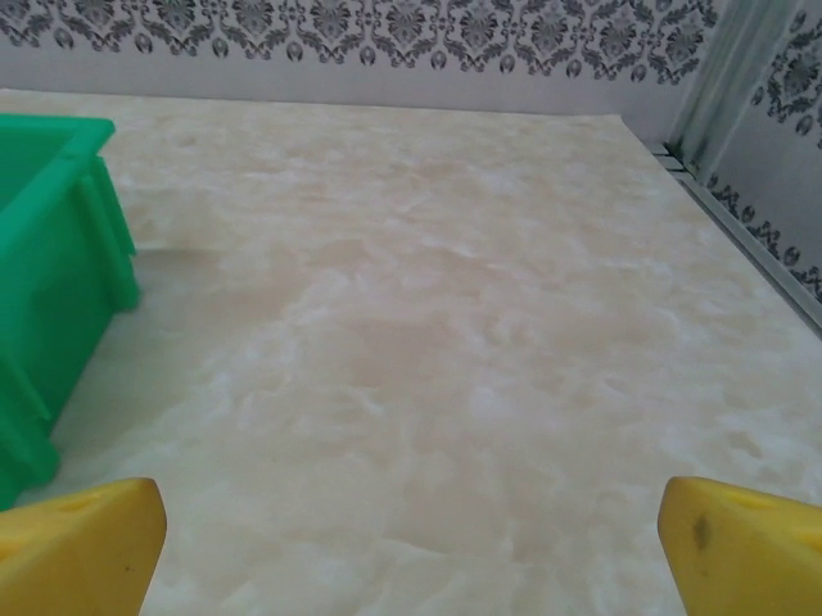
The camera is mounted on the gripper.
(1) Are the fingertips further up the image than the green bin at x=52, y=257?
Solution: No.
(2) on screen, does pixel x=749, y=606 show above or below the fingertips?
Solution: Below.
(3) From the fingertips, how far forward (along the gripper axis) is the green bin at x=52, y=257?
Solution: Roughly 4.0 inches.
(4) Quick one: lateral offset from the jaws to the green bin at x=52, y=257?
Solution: Left by 5.1 inches.
